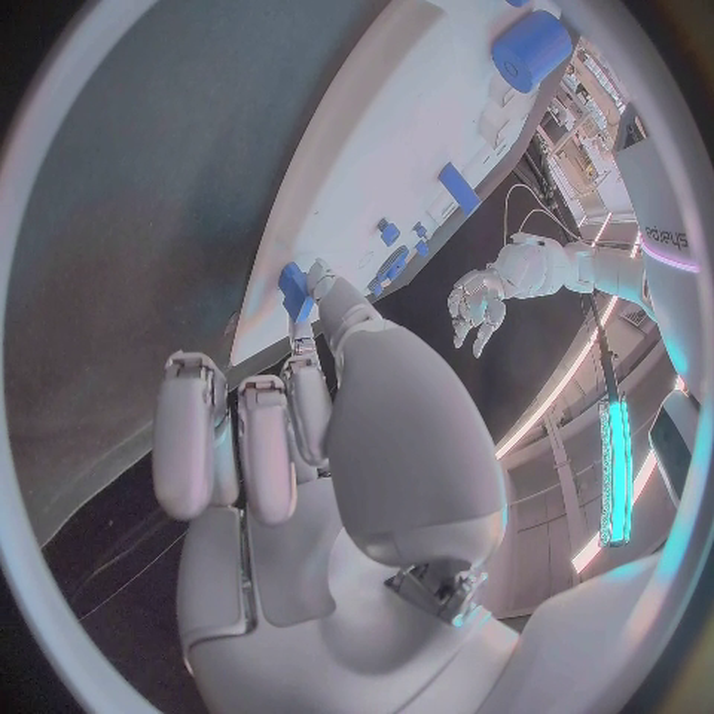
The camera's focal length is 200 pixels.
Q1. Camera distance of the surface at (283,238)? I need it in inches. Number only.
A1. 3.7

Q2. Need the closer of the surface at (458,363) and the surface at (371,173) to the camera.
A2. surface at (371,173)

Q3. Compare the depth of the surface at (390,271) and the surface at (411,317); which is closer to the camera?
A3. surface at (390,271)

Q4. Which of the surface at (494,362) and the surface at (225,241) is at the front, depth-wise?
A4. surface at (225,241)

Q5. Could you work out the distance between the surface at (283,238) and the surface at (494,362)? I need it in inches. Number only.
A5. 49.8

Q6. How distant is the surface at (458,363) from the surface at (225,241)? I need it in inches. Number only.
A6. 47.0

